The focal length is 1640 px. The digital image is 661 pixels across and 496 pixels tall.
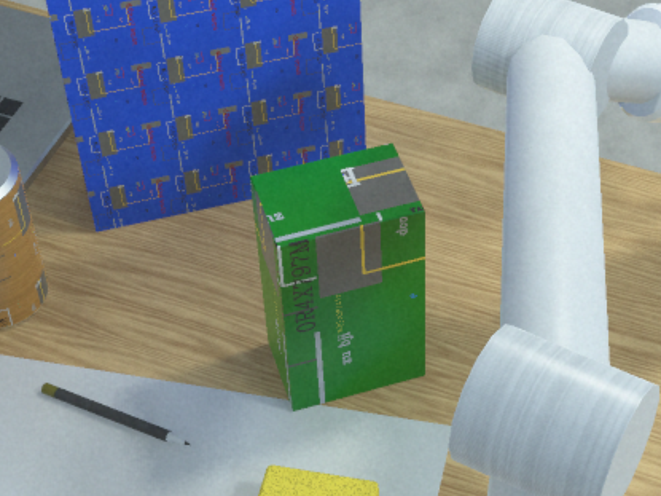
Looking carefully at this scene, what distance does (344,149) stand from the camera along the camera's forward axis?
3.933ft

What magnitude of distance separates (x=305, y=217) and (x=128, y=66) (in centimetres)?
19.5

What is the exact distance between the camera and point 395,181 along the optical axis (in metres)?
0.99

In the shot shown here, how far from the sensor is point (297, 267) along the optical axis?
978mm

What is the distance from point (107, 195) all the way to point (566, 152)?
441 mm

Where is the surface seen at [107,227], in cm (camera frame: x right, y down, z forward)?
(-16.0, -1.5, 119.5)

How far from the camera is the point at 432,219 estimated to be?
119.1 cm

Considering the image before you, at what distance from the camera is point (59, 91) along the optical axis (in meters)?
1.28

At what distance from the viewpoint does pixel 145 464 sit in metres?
1.06

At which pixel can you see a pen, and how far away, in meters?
(110, 413), 1.076 meters

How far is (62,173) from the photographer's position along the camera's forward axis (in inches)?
48.80

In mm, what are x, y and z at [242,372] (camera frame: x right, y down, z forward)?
(-58, 83, 1104)

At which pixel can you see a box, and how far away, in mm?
(198, 0), 1069 mm

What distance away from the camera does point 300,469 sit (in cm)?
101.6
